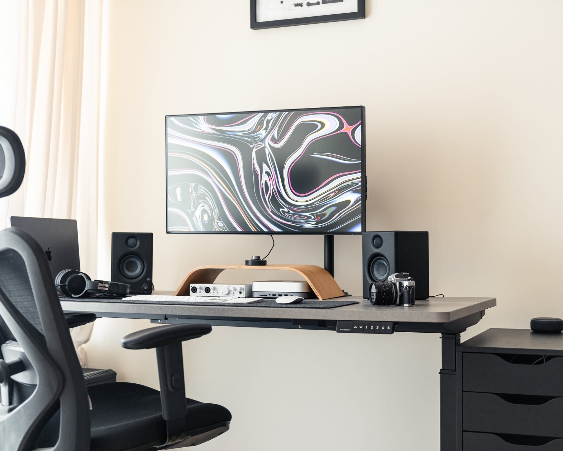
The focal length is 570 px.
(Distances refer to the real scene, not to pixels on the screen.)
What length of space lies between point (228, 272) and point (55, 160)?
891 mm

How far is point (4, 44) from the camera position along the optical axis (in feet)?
7.57

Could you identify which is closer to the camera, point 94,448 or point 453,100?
point 94,448

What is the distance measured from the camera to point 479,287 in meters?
2.22

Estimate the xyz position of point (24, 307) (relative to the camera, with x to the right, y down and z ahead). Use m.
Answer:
(-0.53, 0.17, 1.16)

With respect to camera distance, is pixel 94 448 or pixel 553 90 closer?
pixel 94 448

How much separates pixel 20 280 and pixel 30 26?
5.27ft

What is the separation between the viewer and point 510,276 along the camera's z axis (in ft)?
7.16

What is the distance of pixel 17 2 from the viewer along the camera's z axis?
2.32 metres

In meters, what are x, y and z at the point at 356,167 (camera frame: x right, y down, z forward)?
(0.27, -0.21, 2.01)

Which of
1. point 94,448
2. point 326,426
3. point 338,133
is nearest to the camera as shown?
point 94,448

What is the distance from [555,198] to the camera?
2131mm

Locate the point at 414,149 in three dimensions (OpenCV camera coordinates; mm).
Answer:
(545, -311, 2316)

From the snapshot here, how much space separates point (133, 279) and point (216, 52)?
1.11 metres

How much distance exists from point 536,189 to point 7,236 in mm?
1836

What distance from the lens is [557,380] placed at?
1.49 m

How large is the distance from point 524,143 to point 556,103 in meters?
0.18

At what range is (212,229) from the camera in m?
2.18

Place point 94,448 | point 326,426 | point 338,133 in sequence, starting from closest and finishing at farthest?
point 94,448 → point 338,133 → point 326,426

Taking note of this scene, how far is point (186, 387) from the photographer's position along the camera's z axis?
2619 millimetres

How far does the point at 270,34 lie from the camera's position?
2520 mm

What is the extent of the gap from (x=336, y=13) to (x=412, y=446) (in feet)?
5.94

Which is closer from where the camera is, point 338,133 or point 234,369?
point 338,133
